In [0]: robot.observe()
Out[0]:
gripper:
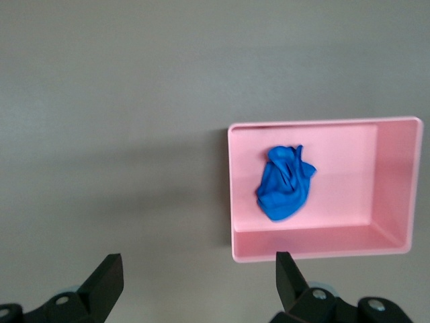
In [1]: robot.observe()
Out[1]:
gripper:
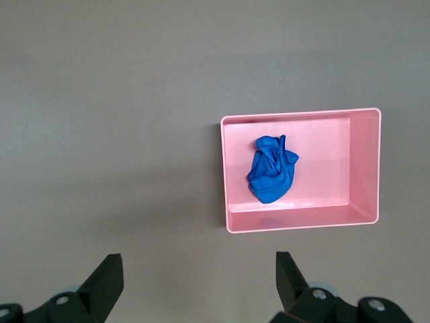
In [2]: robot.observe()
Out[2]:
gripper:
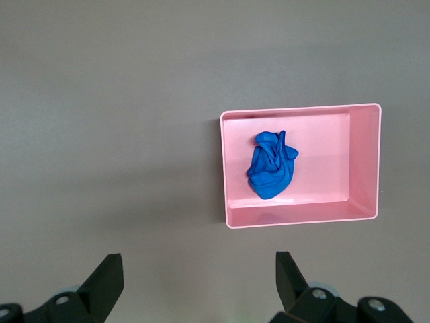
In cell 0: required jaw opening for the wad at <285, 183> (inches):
3.8
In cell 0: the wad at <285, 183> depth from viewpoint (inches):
19.4
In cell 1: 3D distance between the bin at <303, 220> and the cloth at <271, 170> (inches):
5.2
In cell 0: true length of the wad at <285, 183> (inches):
6.0
